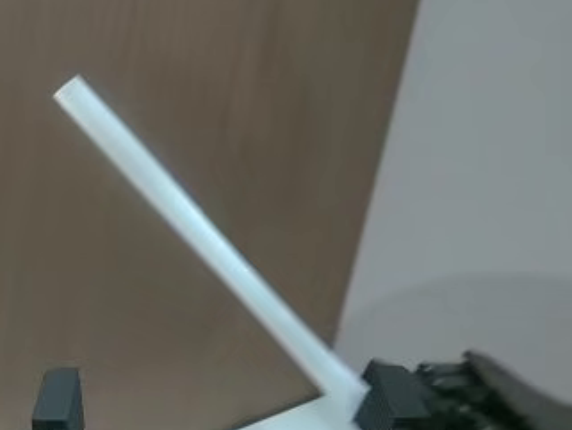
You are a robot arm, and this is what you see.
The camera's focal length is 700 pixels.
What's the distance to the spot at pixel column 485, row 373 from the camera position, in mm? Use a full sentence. From where the picture was taken, the spot at pixel column 485, row 373 is about 257mm away.
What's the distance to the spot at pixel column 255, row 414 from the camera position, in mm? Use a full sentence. From where the picture was taken, the spot at pixel column 255, row 414 is about 779mm away.
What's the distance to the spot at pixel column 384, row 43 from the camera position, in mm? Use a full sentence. From where the picture was taken, the spot at pixel column 384, row 43 is about 773mm away.
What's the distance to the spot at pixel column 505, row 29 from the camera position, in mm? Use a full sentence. From where the picture was taken, the spot at pixel column 505, row 29 is about 765mm away.
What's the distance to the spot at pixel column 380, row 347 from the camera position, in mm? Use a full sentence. From where the picture was taken, the spot at pixel column 380, row 347 is about 862mm away.
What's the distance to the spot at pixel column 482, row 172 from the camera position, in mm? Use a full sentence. From where the picture was taken, the spot at pixel column 482, row 172 is about 787mm away.
